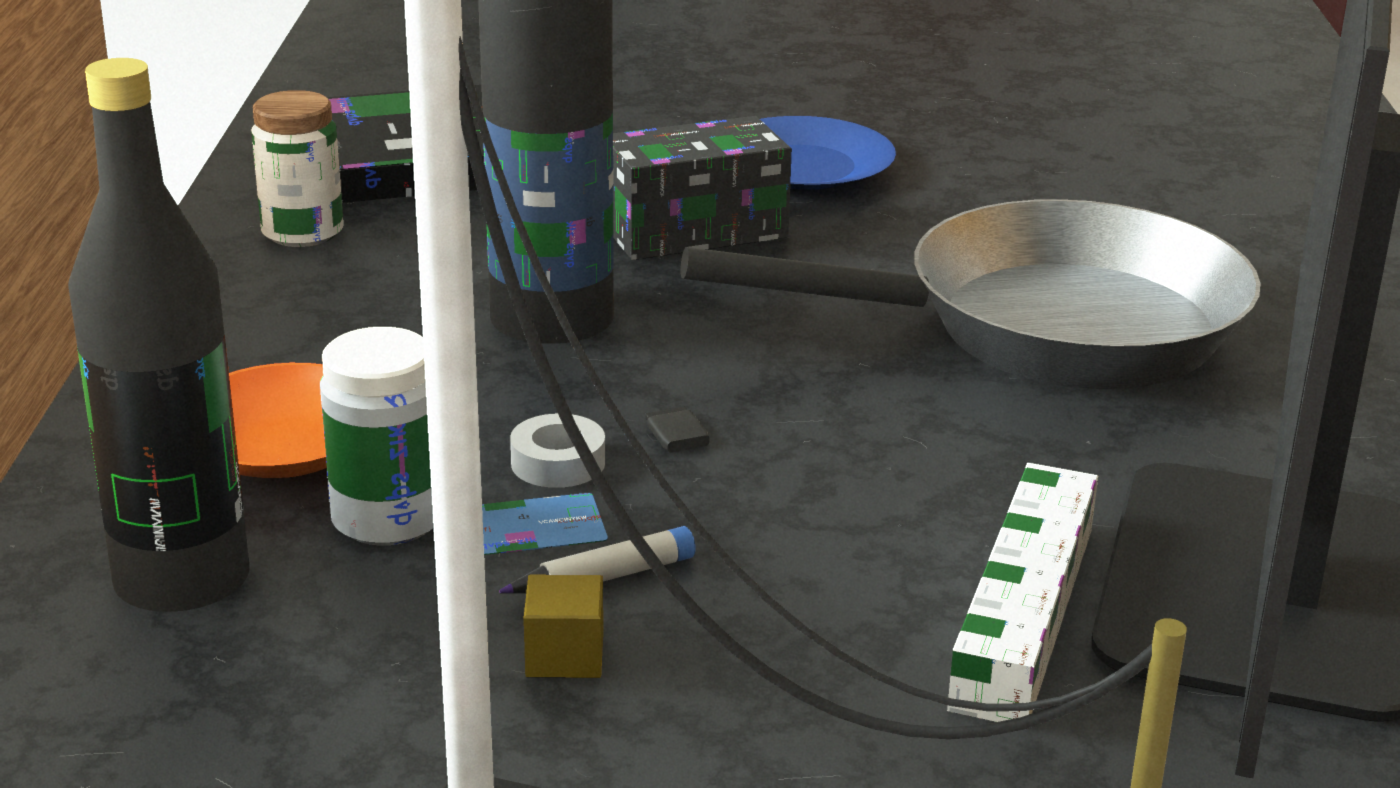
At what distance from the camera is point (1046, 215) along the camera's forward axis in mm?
1527

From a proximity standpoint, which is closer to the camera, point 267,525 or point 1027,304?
point 267,525

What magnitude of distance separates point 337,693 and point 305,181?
1.840 feet

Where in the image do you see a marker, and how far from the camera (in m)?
(615,559), 1.144 m

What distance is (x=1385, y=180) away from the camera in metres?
1.001

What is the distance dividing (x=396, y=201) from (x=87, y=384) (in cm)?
57.8

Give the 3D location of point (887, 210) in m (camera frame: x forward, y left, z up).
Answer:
(1.619, -0.150, 0.146)

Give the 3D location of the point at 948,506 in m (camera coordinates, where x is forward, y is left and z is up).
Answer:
(1.229, -0.150, -0.068)

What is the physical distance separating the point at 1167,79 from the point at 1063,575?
927 millimetres

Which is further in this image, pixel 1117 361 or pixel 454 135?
pixel 1117 361

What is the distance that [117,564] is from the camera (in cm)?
111.7

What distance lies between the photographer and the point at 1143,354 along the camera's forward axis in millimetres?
1331

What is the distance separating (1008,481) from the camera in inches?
49.44

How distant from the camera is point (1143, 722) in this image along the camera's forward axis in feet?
2.640

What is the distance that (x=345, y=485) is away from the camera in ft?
3.809

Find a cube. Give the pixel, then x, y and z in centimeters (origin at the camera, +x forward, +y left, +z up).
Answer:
[563, 626], at (105.5, 7.1, -12.1)

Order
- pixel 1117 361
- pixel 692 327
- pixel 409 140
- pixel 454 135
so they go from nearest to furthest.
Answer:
pixel 454 135
pixel 1117 361
pixel 692 327
pixel 409 140

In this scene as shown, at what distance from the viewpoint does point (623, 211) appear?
1528 mm

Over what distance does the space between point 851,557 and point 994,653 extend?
0.540 ft
